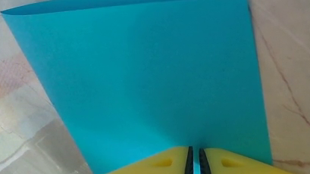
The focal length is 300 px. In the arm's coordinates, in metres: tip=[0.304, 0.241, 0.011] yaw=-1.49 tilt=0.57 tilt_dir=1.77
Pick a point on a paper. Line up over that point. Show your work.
Paper: pixel (145, 72)
Going straight down, the gripper lands at: (198, 161)
Gap right in the image: about -0.017 m
Gap up in the image: about 0.029 m
Image right, in the arm's axes = (cos(yaw), sin(yaw)) = (cos(-1.49), sin(-1.49)) = (0.081, -0.997)
Image up, in the arm's axes = (-sin(yaw), cos(yaw)) = (0.997, 0.081)
Move = gap right * image right + gap up * image up = -0.017 * (0.081, -0.997) + 0.029 * (0.997, 0.081) = (0.028, 0.019) m
Goal = tip + move = (0.304, 0.241) + (0.028, 0.019) = (0.332, 0.260) m
Distance to move = sqrt(0.028^2 + 0.019^2) = 0.034 m
Lined up before the move (within 0.02 m)? 0.034 >= 0.02, so no
